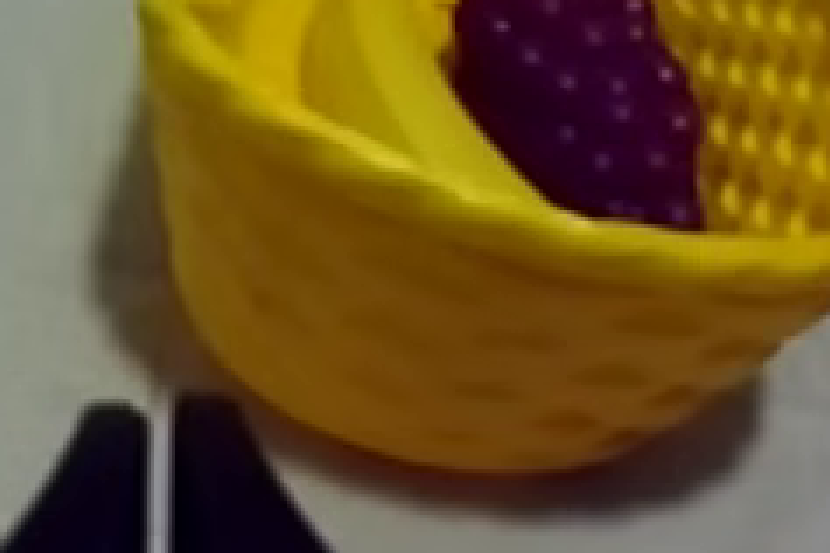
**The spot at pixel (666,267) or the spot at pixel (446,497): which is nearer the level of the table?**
Of the spot at pixel (666,267) and the spot at pixel (446,497), the spot at pixel (446,497) is lower.

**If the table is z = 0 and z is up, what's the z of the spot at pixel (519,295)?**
Relative to the table, the height of the spot at pixel (519,295) is 0.083 metres.

